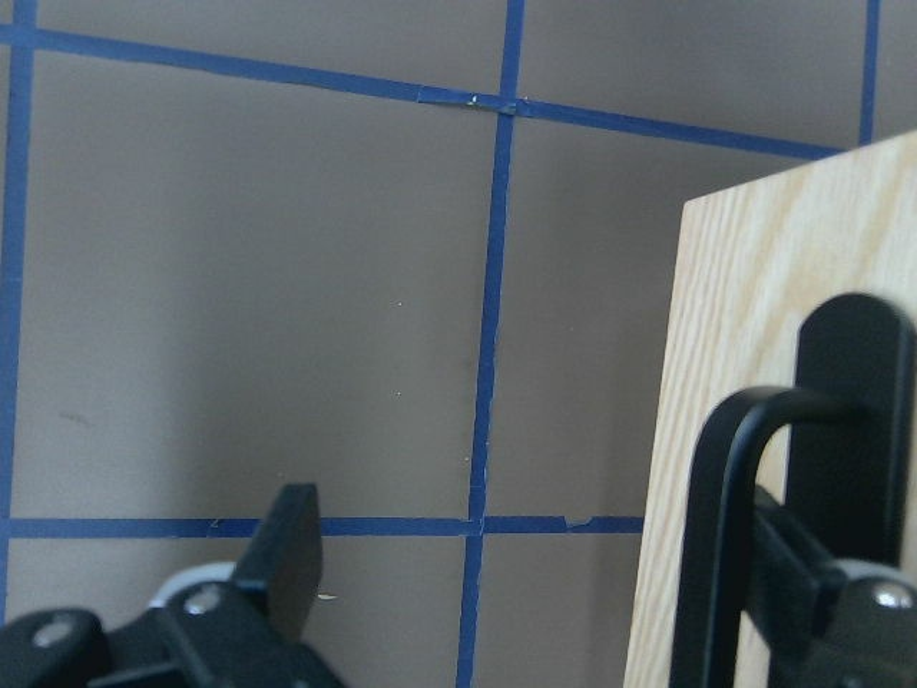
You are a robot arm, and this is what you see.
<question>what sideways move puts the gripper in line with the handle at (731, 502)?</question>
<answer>It comes to 41 millimeters right.</answer>
